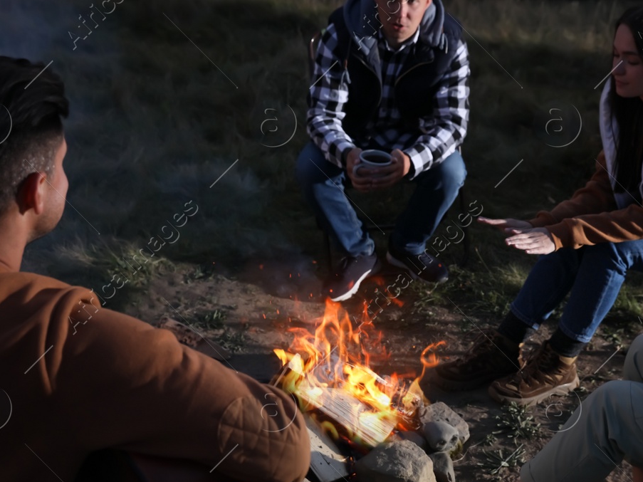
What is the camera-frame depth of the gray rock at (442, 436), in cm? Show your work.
Edge pixels: (423, 436), (461, 436)
True size parallel to the image plane ≈ 15.6 cm
Apparent size = 461 - 423 = 38 px
Focal length ≈ 880 px
Depth = focal length * true size / apparent size = 880 * 15.6 / 38 = 361.3 cm
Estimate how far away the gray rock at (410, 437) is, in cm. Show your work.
Edge pixels: (395, 434), (428, 451)
True size parallel to the image plane ≈ 15.4 cm
Apparent size = sqrt((428 - 395)^2 + (451 - 434)^2) = 37 px
Depth = focal length * true size / apparent size = 880 * 15.4 / 37 = 366.3 cm
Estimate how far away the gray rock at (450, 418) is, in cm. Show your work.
Edge pixels: (421, 409), (469, 433)
True size parallel to the image plane ≈ 22.6 cm
Apparent size = sqrt((469 - 421)^2 + (433 - 409)^2) = 54 px
Depth = focal length * true size / apparent size = 880 * 22.6 / 54 = 368.3 cm
